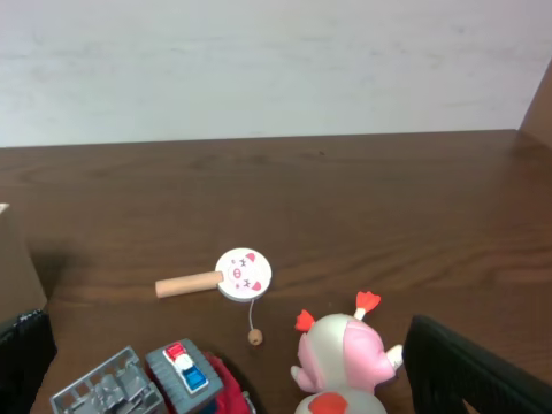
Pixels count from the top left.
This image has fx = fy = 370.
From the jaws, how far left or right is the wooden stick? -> Left: 2.2 centimetres
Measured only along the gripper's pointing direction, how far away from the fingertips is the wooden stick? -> 19.6 centimetres
